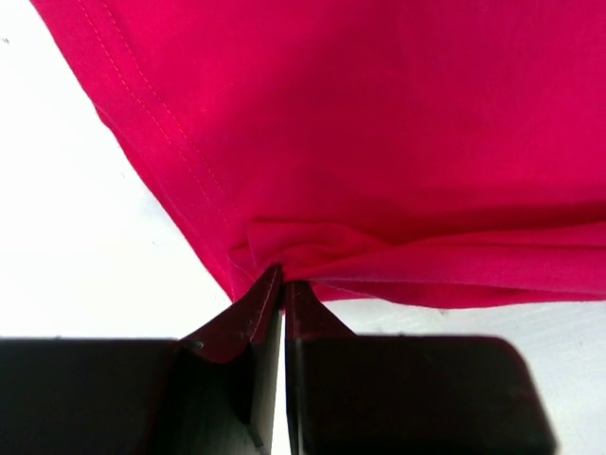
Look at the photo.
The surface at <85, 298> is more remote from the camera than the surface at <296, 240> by four centimetres.
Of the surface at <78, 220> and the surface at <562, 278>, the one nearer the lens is the surface at <562, 278>.
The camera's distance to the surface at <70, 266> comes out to seventeen centimetres.
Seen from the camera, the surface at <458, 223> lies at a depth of fourteen centimetres.
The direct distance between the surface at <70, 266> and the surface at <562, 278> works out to twenty-one centimetres.
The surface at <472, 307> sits fifteen centimetres from the camera.
